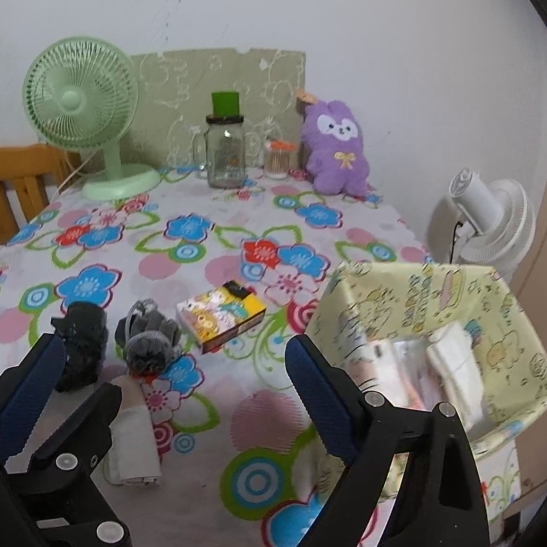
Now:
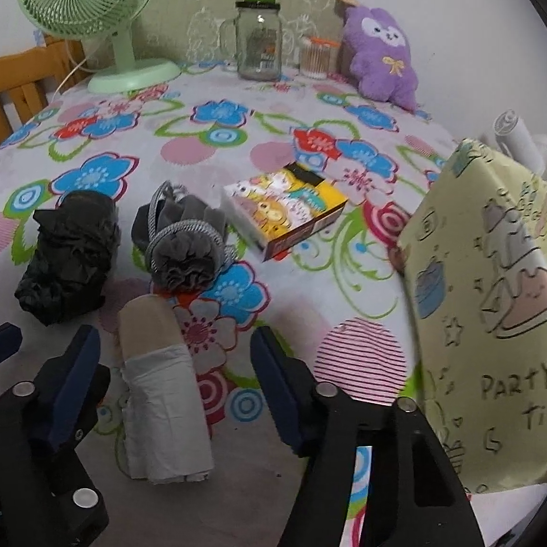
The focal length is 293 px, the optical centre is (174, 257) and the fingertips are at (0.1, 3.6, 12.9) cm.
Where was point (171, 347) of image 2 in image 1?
[137, 406]
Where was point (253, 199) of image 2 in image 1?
[195, 312]
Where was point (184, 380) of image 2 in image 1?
[144, 425]
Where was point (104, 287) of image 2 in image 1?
[97, 370]
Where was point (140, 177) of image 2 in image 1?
[122, 289]
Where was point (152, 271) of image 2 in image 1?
[127, 361]
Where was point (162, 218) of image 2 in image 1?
[133, 328]
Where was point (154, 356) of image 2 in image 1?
[126, 412]
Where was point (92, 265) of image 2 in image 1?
[89, 355]
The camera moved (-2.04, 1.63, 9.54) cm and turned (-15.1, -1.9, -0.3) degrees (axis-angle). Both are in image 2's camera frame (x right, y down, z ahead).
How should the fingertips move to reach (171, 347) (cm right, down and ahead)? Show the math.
Match in image 1: (137, 406)
Lens distortion: too large to triangulate
Estimated depth ≈ 13.2 cm
Right of the camera = (x − centre x) × depth ÷ focal length = (171 − 174) × 13.2 ÷ 293 = -0.1 cm
Down from the camera = (y − centre y) × depth ÷ focal length = (347 − 257) × 13.2 ÷ 293 = 4.1 cm
Offset = (right, down, depth) − fingertips = (-0.1, 4.1, 13.2) − (0.1, 3.6, 12.9) = (-0.2, 0.5, 0.3) cm
Would the fingertips close on that exact spot? yes
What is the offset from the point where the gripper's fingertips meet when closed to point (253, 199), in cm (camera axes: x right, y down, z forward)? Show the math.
Match in image 1: (195, 312)
Lens distortion: small
Without the rotation = (195, 312) rotated by (15.1, 1.9, 0.3) degrees = (204, 234)
Disparity in x = 204 − 253 = -49 px
Pixels from centre = 204 − 174 = 30 px
Depth = (focal length × move right − pixels from centre × move ahead) ÷ disparity = (293 × (-2.04) − 30 × 9.54) ÷ (-49) = (-597.72 − 286.2) ÷ (-49) = -883.92 ÷ (-49) = 18.0 cm
Right of the camera ≈ 5.0 cm
Down from the camera ≈ -3.7 cm
Offset = (right, down, depth) − fingertips = (5.0, -3.7, 18.0) − (0.1, 3.6, 12.9) = (4.9, -7.3, 5.1) cm
Would the fingertips close on that exact spot? no
